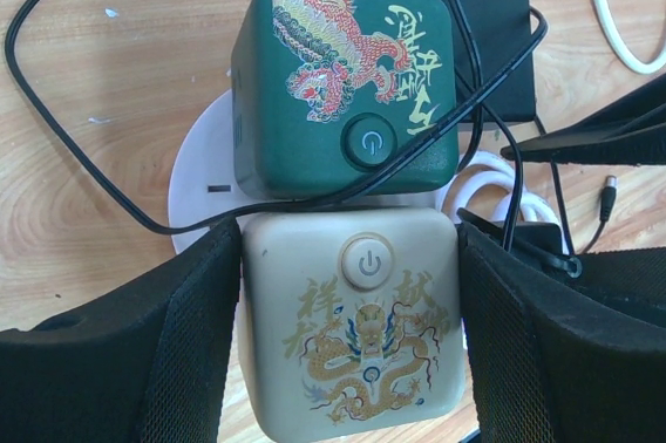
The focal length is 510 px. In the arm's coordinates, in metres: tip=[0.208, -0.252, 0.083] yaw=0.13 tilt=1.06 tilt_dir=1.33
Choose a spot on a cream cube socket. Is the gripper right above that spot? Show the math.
Cream cube socket: pixel (352, 325)
Where the gripper would land: (353, 229)
Gap right in the image ≈ -0.014 m
Gap up in the image ≈ -0.021 m
Image right, in the arm's axes = (cos(yaw), sin(yaw)) = (cos(0.13), sin(0.13)) = (0.992, 0.130)
Image up, in the arm's axes = (-sin(yaw), cos(yaw)) = (-0.130, 0.992)
Move = gap right * image right + gap up * image up = -0.014 * (0.992, 0.130) + (-0.021) * (-0.130, 0.992) = (-0.011, -0.023) m
New position = tip + move = (0.208, -0.252) + (-0.011, -0.023) = (0.197, -0.275) m
Distance to move = sqrt((-0.011)^2 + (-0.023)^2) = 0.025 m
Lined up (within 0.02 m)? 0.025 >= 0.02, so no
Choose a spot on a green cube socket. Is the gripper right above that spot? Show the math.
Green cube socket: pixel (342, 90)
Where the gripper would land: (353, 229)
Gap right in the image ≈ -0.017 m
Gap up in the image ≈ 0.035 m
Image right, in the arm's axes = (cos(yaw), sin(yaw)) = (cos(0.13), sin(0.13)) = (0.992, 0.130)
Image up, in the arm's axes = (-sin(yaw), cos(yaw)) = (-0.130, 0.992)
Move = gap right * image right + gap up * image up = -0.017 * (0.992, 0.130) + 0.035 * (-0.130, 0.992) = (-0.021, 0.033) m
New position = tip + move = (0.208, -0.252) + (-0.021, 0.033) = (0.187, -0.219) m
Distance to move = sqrt((-0.021)^2 + 0.033^2) = 0.039 m
Lined up (within 0.02 m)? 0.039 >= 0.02, so no
